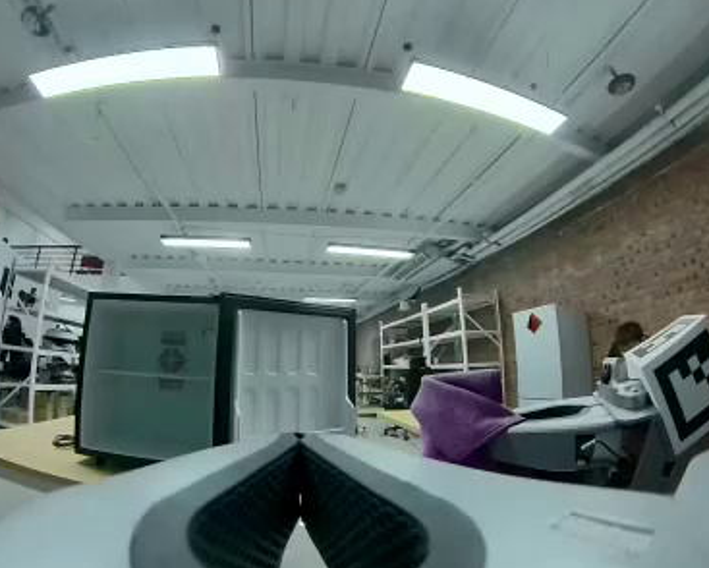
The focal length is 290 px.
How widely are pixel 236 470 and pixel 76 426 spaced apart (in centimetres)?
87.1

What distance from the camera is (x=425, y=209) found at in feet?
12.024

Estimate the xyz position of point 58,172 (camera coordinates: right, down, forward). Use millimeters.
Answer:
(-3042, -1243, 2014)

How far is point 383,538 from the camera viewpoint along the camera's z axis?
6.3cm

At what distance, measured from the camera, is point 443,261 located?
4.619 m

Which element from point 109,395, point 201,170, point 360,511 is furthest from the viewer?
point 201,170

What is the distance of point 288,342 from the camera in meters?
0.747

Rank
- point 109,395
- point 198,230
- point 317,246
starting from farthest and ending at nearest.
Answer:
point 317,246, point 198,230, point 109,395

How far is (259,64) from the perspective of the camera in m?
1.513

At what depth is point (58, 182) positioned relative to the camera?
2.150m

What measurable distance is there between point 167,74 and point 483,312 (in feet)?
14.471

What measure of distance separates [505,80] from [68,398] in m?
5.462

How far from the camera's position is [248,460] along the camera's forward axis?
0.080m

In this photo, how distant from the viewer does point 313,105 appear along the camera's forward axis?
1991 millimetres

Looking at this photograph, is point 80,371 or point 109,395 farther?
point 109,395

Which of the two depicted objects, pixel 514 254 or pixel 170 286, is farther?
pixel 170 286

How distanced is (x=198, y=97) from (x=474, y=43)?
74.96 inches

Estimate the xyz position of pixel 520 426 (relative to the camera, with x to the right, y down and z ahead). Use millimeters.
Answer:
(129, 105, 200)

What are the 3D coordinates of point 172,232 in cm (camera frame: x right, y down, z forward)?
(-238.3, -70.9, 336.1)

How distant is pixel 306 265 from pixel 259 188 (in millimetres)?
1758

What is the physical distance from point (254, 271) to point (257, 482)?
4583 mm

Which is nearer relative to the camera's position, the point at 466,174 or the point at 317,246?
the point at 466,174

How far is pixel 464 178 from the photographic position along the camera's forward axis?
3014mm
